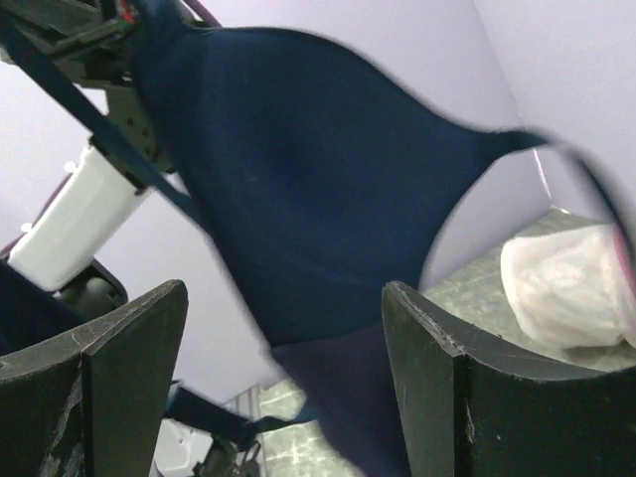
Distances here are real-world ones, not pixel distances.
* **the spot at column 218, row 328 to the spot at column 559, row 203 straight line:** 726 millimetres
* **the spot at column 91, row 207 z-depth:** 362 millimetres
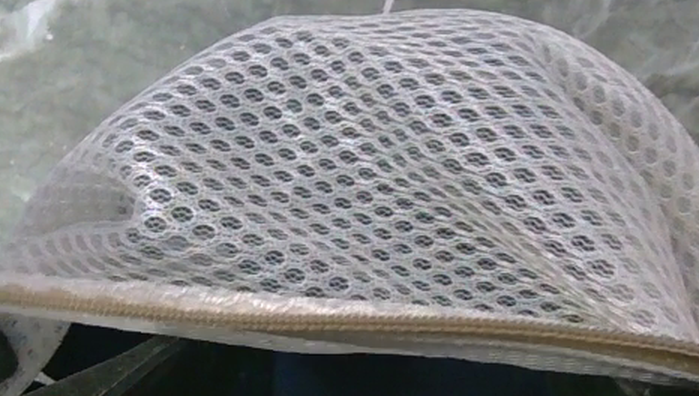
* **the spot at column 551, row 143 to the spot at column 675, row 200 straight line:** 35 millimetres
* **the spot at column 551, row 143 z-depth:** 117 millimetres
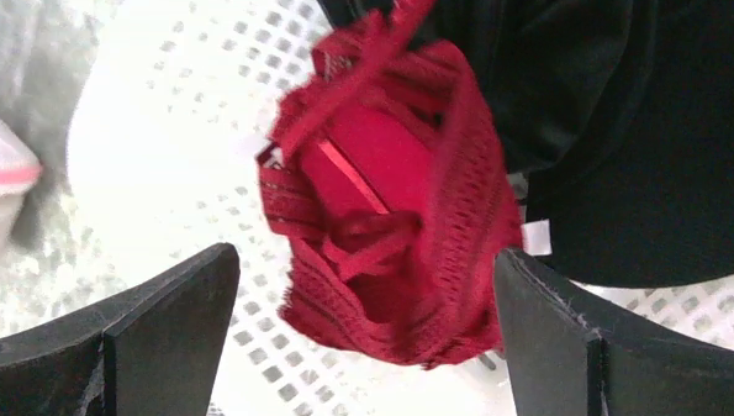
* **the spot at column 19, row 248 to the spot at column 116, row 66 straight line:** 310 millimetres
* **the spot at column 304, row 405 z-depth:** 226 millimetres
